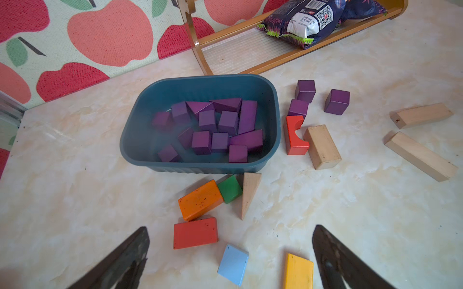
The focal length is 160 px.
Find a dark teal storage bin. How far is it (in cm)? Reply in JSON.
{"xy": [143, 141], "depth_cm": 29.4}
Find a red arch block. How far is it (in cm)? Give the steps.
Pixel: (296, 146)
Edge pixels: (294, 115), (298, 154)
Span in pixels = sqrt((298 - 294)^2 + (154 - 115)^2) = 39 px
Actual span: about 6.2 cm
Depth = focal length * actual span / span in pixels = 160 * 6.2 / 39 = 25.4 cm
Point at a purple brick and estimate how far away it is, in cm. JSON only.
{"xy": [336, 102], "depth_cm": 27.9}
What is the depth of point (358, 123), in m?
0.286
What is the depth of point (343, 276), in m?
0.070
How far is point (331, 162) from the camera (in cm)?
23.4
